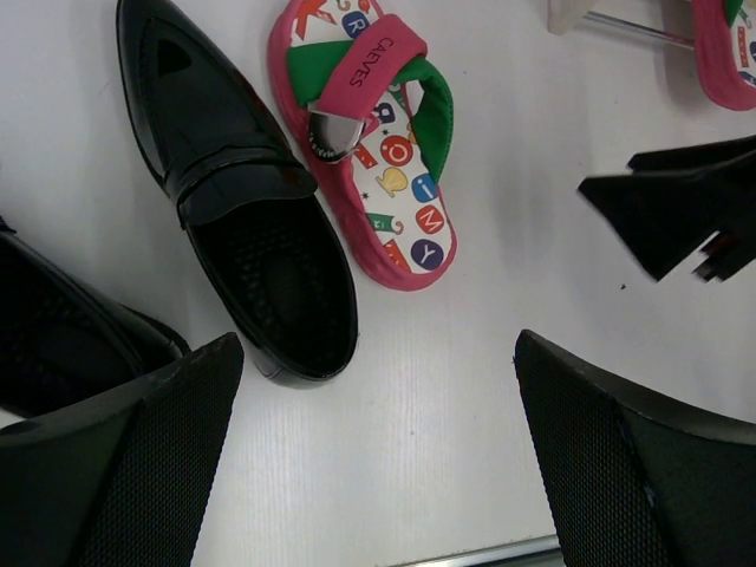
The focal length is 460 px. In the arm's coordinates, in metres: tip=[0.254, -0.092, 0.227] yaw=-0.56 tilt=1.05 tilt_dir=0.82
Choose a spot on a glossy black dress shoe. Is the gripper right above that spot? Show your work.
Glossy black dress shoe: at (214, 147)
Going straight down, the gripper lands at: (304, 347)
Error right in the image ≈ -0.060 m
Error up in the image ≈ 0.123 m
Image right, in the arm's axes = (cos(yaw), sin(yaw)) = (cos(-0.56), sin(-0.56)) = (0.847, -0.531)
Image up, in the arm's axes = (-sin(yaw), cos(yaw)) = (0.531, 0.847)
Move = error right * image right + error up * image up = -0.060 * (0.847, -0.531) + 0.123 * (0.531, 0.847) = (0.014, 0.136) m
New position = tip + move = (0.254, -0.092) + (0.014, 0.136) = (0.268, 0.044) m
Length of the move = sqrt(0.014^2 + 0.136^2) = 0.137 m
Lined up (within 0.02 m)? 0.137 >= 0.02, so no
